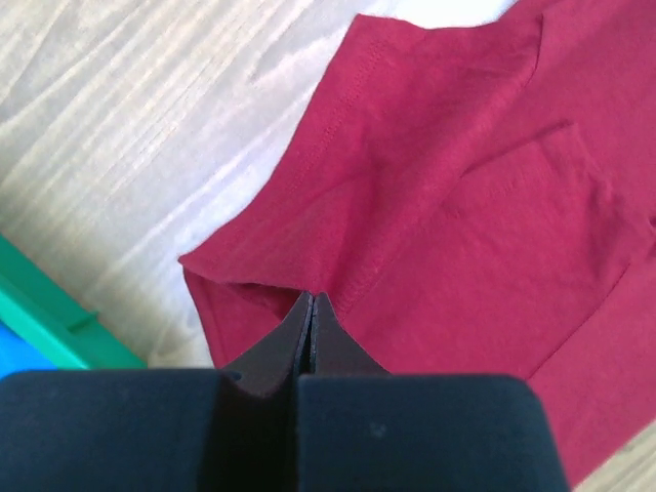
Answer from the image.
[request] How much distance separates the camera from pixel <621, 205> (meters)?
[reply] About 0.259 meters.
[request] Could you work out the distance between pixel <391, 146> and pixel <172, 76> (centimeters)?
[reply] About 13.9 centimeters.
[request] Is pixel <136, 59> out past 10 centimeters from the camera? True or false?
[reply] True.
